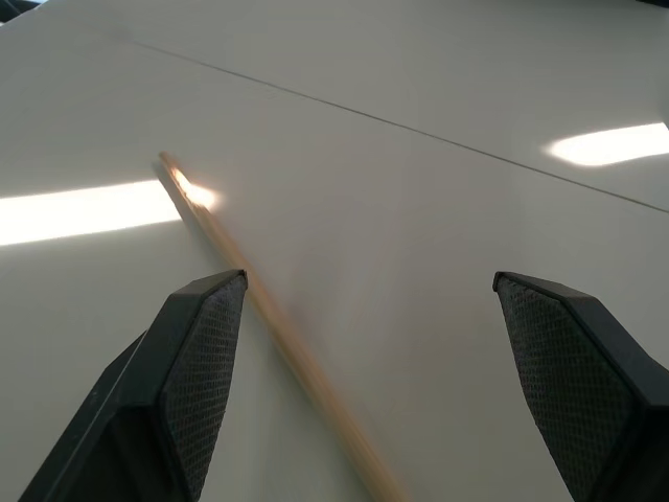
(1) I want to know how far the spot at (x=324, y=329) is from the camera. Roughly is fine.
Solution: 6in
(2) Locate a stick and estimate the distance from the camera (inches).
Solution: (x=261, y=304), 6in
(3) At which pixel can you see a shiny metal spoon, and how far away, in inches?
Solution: no shiny metal spoon in view
